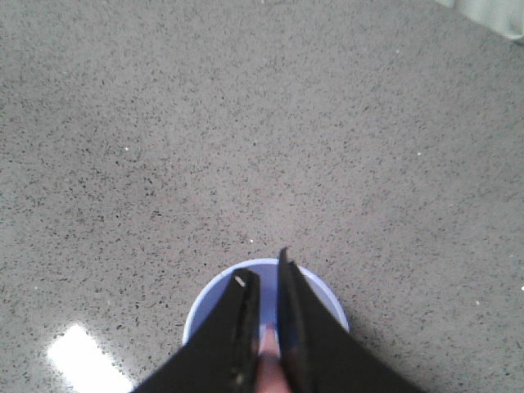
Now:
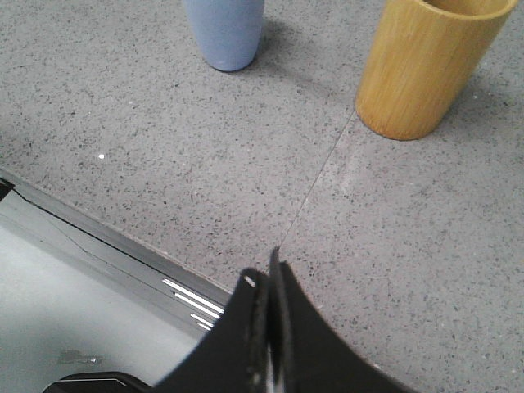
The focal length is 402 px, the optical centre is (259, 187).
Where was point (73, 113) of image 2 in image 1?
out of view
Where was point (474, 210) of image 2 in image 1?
out of view
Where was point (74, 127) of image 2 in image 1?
out of view
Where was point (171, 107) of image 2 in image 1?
out of view
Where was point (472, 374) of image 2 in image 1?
out of view
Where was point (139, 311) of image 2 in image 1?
out of view
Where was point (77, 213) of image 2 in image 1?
out of view
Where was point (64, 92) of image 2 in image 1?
[21, 377]
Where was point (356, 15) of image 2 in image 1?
[465, 331]
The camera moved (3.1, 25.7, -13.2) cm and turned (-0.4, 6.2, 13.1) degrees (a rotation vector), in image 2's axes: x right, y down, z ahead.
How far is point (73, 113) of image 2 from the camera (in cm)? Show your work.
Match in image 1: out of view, so can't triangulate
Depth by eye: about 38.1 cm
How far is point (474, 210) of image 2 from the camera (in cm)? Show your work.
Match in image 1: out of view, so can't triangulate
Depth by eye: about 33.1 cm
